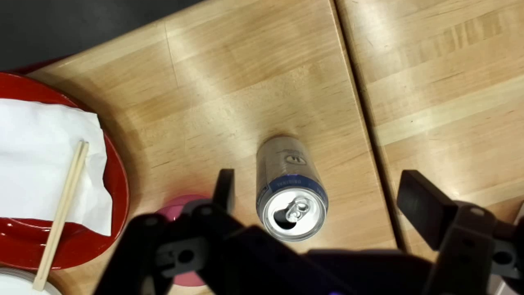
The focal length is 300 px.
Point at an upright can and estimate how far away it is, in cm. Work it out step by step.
Position in the image: (284, 166)
Edge pixels: (256, 188), (324, 188)
Size in pixels = 324 - 256 = 68 px
True size ≈ 6.2 cm
Depth = focal length * true size / size in pixels = 300 * 6.2 / 68 = 27.4 cm
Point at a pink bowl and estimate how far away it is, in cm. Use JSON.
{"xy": [172, 209], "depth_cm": 38.2}
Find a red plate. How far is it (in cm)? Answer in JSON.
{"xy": [118, 180], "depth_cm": 35.1}
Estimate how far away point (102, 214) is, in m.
0.370
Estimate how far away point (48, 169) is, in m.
0.361
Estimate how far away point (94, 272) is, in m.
0.423
